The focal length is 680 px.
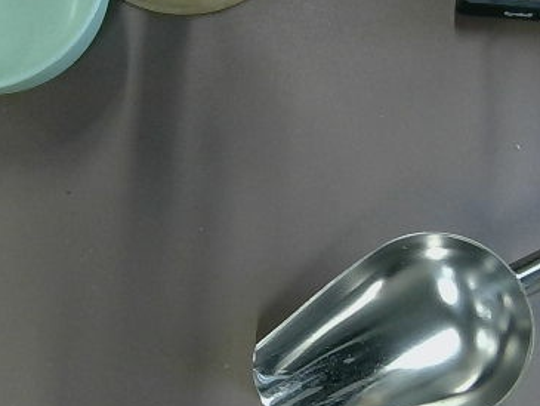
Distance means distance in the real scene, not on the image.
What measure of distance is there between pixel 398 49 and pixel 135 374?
0.770 feet

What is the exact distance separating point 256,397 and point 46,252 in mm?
143

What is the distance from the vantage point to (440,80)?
391 millimetres

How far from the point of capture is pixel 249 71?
39.5 centimetres

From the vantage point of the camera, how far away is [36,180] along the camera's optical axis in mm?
391

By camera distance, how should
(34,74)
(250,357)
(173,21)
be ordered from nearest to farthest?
1. (34,74)
2. (250,357)
3. (173,21)

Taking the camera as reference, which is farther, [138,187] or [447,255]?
[138,187]

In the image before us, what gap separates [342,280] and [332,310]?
0.66 inches

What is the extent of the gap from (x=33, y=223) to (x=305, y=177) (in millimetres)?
155

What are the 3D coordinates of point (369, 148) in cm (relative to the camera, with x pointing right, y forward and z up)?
(5.6, 38.8, 3.0)

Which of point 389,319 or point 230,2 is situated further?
point 230,2

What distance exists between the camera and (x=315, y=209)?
15.13 inches

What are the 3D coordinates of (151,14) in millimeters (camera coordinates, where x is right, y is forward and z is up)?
(-67, 401, 107)

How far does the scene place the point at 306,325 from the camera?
0.358 m

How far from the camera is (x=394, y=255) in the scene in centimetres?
34.9

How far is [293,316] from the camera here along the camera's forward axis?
360mm

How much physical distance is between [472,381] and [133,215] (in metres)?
0.204

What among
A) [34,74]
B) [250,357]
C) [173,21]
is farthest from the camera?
[173,21]

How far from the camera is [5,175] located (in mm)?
392

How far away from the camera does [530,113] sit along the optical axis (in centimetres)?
38.7

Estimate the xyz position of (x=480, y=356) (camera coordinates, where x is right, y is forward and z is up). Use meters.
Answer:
(0.108, 0.344, -0.078)

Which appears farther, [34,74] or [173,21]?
[173,21]

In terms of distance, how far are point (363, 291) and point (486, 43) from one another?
159 millimetres
